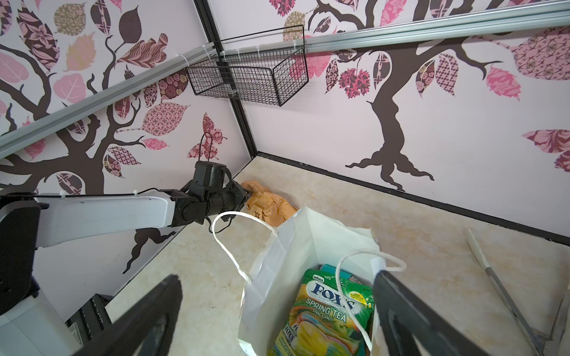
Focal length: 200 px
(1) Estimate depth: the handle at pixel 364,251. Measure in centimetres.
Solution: around 31 centimetres
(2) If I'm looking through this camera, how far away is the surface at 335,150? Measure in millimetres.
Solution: around 721 millimetres
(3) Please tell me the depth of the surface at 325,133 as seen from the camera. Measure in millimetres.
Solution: around 702 millimetres
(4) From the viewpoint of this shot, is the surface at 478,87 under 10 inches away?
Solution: no
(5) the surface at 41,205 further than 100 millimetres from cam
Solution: yes
